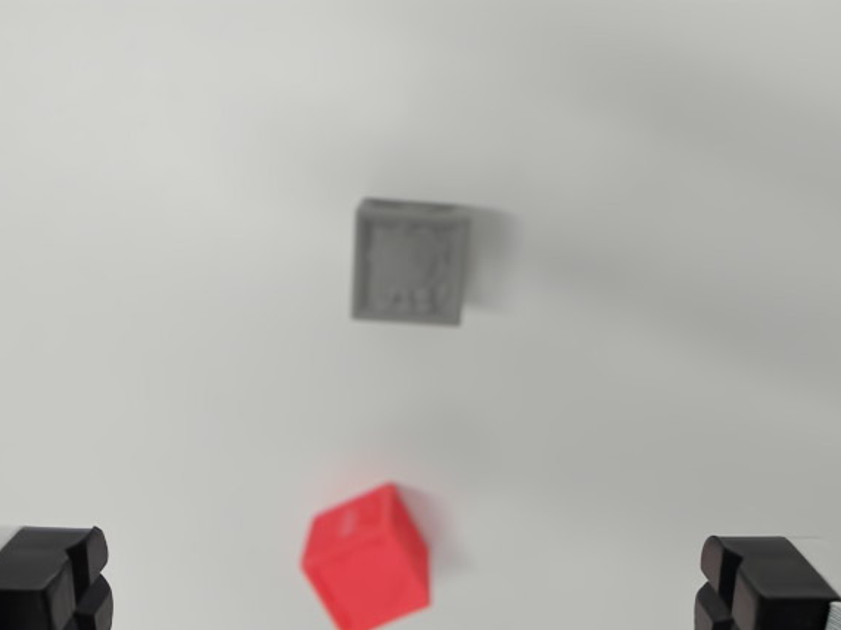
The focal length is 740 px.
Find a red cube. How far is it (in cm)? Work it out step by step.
Location: (367, 551)
Edges: (341, 505), (392, 618)
Apparent size = sqrt((392 - 341)^2 + (618 - 505)^2) = 124 px
Real size ≈ 6.9 cm
Distance = focal length * real size / apparent size = 740 * 6.9 / 124 = 41.2 cm
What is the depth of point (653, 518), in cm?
45.1
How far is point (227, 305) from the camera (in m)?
0.415
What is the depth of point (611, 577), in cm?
46.2
